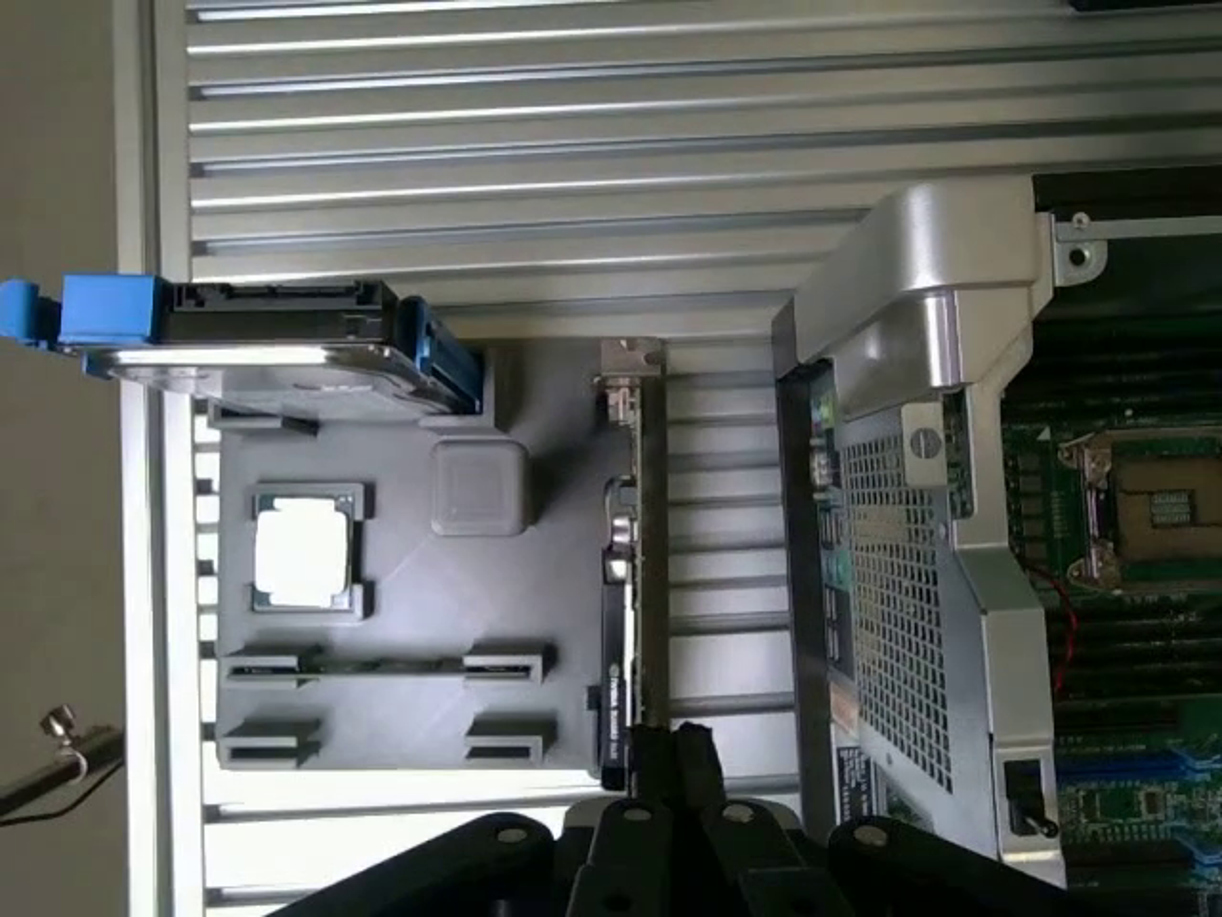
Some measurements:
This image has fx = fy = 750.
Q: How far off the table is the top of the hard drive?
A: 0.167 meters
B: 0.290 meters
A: A
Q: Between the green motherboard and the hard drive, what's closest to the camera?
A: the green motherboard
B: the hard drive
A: B
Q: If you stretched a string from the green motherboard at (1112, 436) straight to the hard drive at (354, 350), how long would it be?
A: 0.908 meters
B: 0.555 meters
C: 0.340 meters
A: C
